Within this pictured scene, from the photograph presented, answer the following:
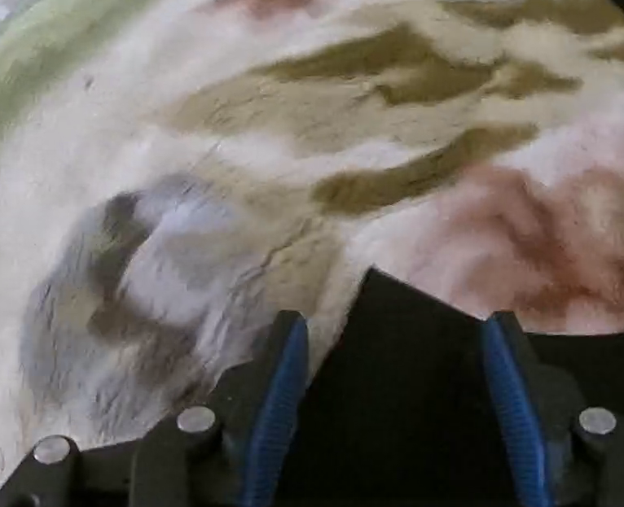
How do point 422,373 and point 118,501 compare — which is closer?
point 118,501

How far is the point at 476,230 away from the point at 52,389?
0.459ft

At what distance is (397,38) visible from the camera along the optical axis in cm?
18.2

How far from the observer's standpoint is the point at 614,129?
0.177 m

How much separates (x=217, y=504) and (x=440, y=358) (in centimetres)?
7.2

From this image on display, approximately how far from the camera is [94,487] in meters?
0.074

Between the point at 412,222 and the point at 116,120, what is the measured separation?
0.131 m

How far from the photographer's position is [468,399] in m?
0.116

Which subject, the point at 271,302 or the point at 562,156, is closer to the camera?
the point at 271,302

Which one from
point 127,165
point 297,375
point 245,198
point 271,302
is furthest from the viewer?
point 127,165

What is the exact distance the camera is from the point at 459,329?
126 millimetres

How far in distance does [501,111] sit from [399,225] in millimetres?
69

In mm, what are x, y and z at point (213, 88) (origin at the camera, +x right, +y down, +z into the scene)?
(-40, -63, 185)

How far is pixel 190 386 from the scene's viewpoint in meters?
0.120

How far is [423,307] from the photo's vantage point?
0.131 m

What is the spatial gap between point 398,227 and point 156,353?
78mm

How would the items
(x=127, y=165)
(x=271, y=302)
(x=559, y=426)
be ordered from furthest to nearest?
1. (x=127, y=165)
2. (x=271, y=302)
3. (x=559, y=426)

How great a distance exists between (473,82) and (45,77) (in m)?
0.180

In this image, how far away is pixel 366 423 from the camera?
0.117m

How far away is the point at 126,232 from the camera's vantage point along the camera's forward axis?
159 mm

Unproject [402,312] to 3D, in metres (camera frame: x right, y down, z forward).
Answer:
(0.024, 0.016, 0.131)

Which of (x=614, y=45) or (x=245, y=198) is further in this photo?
(x=614, y=45)

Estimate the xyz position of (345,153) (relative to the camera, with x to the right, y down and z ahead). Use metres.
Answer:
(0.011, -0.033, 0.160)
